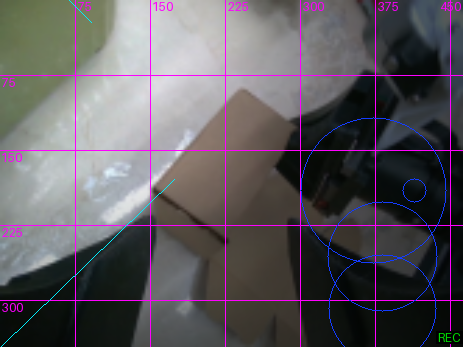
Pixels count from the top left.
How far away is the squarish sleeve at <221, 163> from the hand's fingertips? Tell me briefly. Around 60 mm, I'd say.
